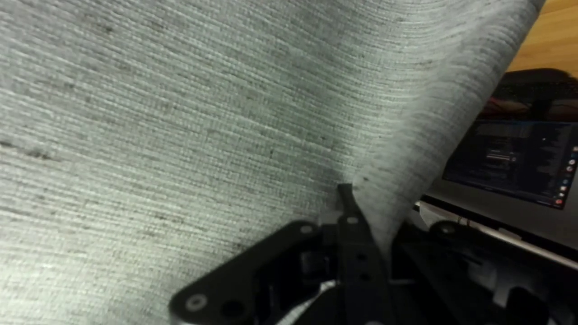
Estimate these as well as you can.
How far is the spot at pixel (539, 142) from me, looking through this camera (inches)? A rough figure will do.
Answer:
47 in
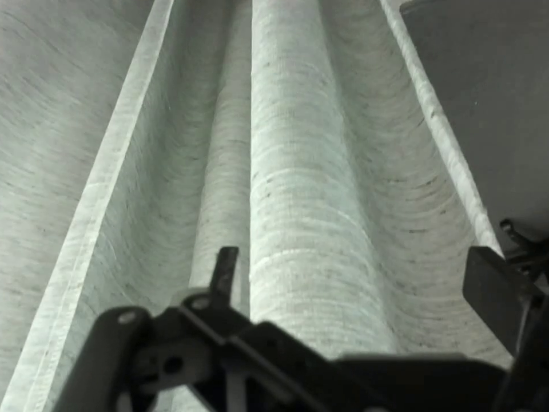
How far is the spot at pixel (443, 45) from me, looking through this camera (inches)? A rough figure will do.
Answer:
58 in
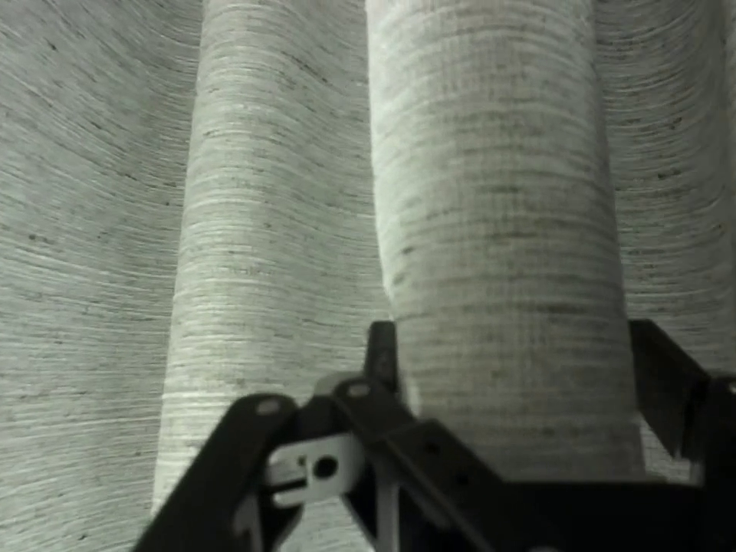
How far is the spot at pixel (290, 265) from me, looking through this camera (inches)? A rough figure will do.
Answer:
10 in
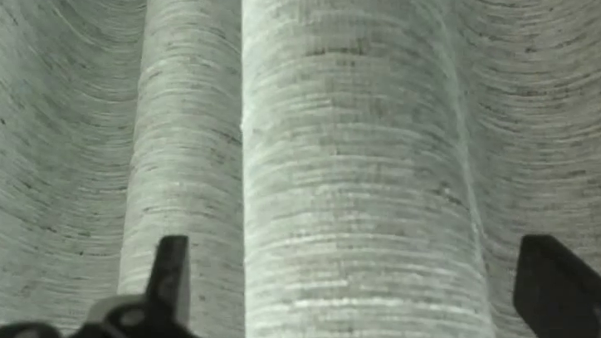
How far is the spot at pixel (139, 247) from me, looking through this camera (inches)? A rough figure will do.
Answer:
11 in
